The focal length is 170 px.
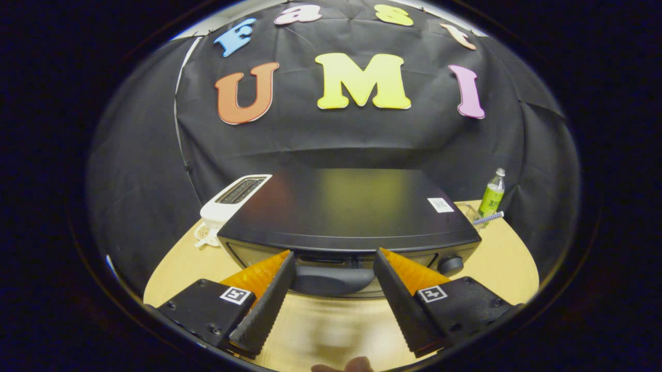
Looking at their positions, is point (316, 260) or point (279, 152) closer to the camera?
point (316, 260)

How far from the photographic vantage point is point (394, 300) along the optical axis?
0.080 m

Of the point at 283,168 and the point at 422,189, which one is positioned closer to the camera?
the point at 422,189

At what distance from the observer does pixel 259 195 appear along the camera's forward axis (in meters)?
0.248

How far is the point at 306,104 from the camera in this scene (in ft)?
1.754

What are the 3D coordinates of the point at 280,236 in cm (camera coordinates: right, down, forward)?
(-5.8, 5.7, 16.1)

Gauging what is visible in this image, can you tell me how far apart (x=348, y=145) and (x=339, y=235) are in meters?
0.493

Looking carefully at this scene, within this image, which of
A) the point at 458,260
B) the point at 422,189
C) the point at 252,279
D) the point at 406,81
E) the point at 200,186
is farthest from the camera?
the point at 200,186

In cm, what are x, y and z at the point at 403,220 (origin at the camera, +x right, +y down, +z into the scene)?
(7.7, 4.3, 17.7)

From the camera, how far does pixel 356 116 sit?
1.813ft

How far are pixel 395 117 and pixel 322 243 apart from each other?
0.589 meters

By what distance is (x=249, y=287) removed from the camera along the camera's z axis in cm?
7.4

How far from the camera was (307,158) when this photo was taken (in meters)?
0.615

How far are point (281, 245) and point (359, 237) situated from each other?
78 millimetres

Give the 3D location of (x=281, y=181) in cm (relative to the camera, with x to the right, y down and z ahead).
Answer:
(-10.2, -1.6, 30.0)

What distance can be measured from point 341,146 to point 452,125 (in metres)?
0.495

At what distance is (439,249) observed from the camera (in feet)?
0.435

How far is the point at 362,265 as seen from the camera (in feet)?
0.489

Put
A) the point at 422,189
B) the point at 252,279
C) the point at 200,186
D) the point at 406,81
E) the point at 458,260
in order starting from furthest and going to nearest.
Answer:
1. the point at 200,186
2. the point at 406,81
3. the point at 422,189
4. the point at 458,260
5. the point at 252,279

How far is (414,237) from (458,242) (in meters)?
0.054

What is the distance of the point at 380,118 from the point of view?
55.0 cm

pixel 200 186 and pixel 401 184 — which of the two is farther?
pixel 200 186
